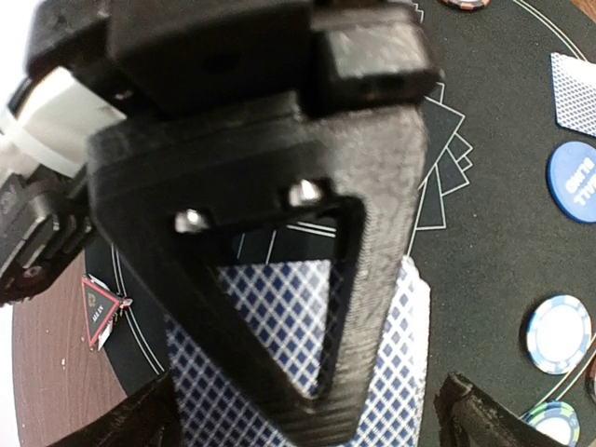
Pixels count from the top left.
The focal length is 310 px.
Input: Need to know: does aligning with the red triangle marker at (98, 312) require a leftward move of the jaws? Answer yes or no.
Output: yes
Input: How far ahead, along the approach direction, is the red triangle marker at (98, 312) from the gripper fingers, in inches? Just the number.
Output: 4.0
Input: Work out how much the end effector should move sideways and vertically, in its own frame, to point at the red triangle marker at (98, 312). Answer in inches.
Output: left by 6.7; down by 2.3
